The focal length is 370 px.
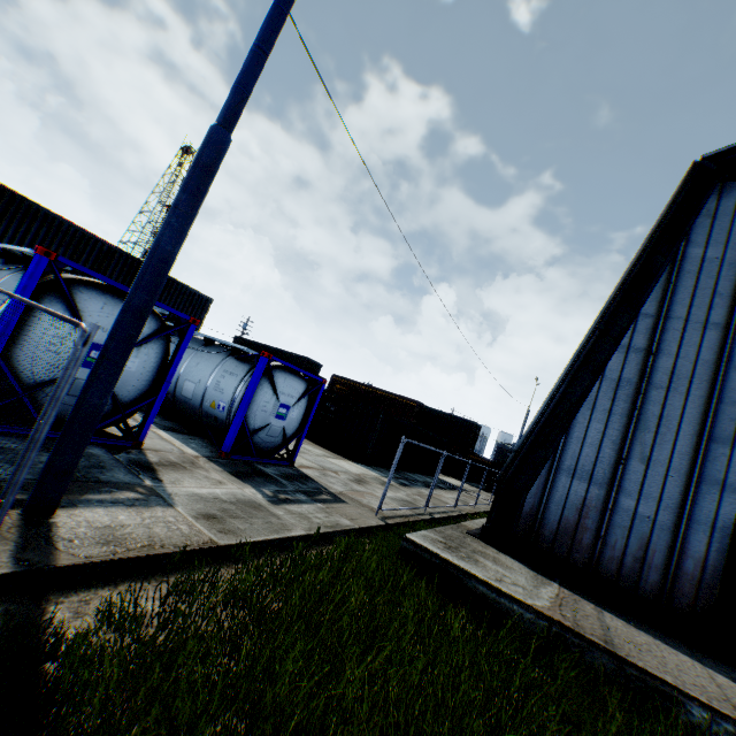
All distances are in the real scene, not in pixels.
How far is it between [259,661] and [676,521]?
8.89 m

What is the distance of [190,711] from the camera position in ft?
8.13

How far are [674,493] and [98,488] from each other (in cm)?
1092

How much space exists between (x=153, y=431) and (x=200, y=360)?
110 inches

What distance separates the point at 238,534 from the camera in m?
5.56

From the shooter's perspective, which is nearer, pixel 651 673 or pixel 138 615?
pixel 138 615

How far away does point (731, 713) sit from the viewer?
4.61m

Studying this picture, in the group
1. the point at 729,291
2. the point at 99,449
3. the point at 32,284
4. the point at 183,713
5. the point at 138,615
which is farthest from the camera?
the point at 729,291

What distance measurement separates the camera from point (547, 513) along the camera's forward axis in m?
8.97

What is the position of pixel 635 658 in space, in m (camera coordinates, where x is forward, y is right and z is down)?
(5.23, 3.80, 4.12)

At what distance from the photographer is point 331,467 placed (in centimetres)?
1473

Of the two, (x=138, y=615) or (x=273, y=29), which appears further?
(x=273, y=29)

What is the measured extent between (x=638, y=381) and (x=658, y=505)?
2.82 m

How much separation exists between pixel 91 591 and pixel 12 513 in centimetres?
138

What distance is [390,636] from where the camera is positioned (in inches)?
157

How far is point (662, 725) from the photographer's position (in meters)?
4.48

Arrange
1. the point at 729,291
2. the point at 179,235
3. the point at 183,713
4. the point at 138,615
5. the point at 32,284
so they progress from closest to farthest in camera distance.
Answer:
the point at 183,713 < the point at 138,615 < the point at 179,235 < the point at 32,284 < the point at 729,291

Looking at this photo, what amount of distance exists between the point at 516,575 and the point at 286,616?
16.9 feet

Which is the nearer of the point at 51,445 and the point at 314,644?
the point at 314,644

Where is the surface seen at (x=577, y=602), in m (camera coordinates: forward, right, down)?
(6.98, 3.98, 4.44)

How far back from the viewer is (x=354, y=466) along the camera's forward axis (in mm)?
17531

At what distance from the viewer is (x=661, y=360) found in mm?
8797

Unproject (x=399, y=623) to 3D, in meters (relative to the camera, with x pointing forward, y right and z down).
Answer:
(4.45, 0.38, 3.09)
